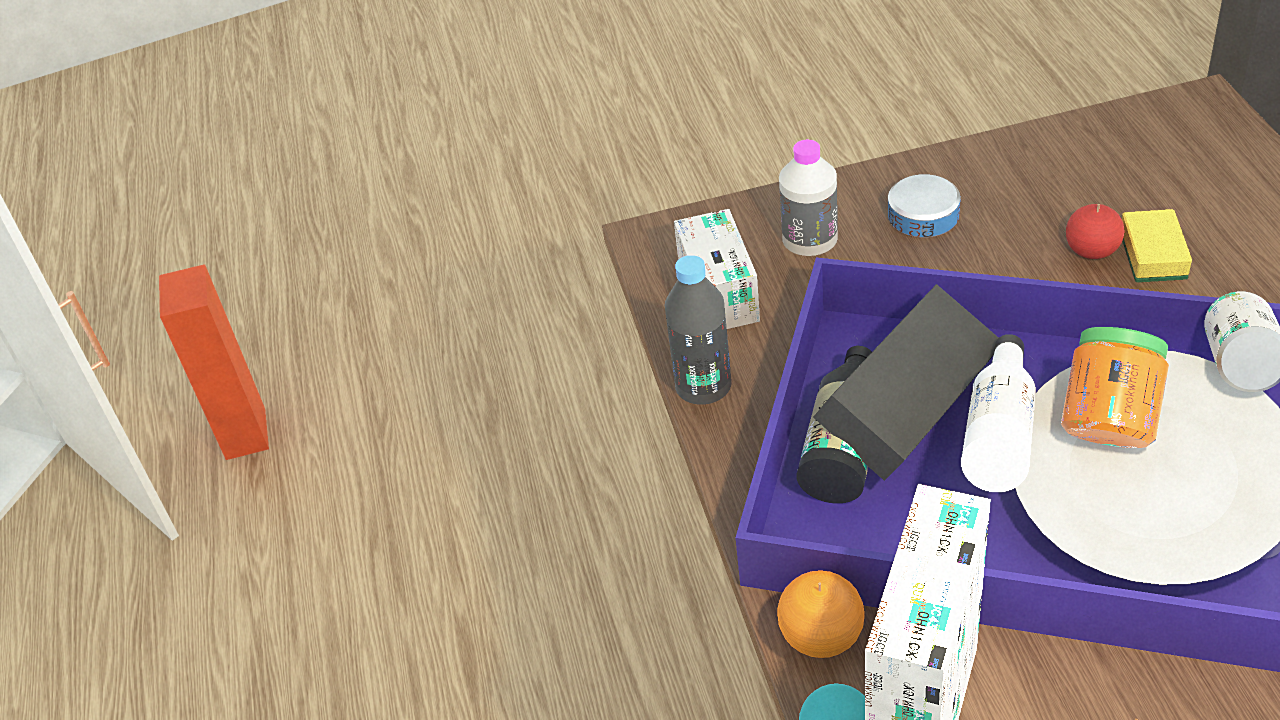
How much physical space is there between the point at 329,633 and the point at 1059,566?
1.355 meters

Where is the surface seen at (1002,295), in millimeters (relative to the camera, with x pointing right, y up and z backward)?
(393, 70, -1612)

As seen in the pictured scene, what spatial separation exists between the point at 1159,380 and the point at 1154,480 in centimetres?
10.1

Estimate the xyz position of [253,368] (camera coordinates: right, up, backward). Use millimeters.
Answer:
(-743, -16, -2862)

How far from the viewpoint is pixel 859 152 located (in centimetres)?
313.2

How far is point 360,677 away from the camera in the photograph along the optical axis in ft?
7.657

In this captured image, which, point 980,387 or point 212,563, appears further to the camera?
point 212,563

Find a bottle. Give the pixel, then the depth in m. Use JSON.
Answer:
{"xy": [808, 201], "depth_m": 1.714}

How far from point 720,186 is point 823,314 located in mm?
1441

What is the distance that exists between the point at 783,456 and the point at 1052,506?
0.280 metres

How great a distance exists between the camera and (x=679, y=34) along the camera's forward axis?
3.522 m

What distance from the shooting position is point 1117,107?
1.911 m

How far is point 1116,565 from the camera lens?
4.482ft

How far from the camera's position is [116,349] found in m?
2.944

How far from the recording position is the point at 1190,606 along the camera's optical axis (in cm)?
128.7

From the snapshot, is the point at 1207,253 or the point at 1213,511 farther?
the point at 1207,253

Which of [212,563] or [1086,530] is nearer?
[1086,530]

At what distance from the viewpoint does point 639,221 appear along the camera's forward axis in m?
1.852

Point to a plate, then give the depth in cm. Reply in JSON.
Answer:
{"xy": [1164, 486], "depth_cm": 142.1}
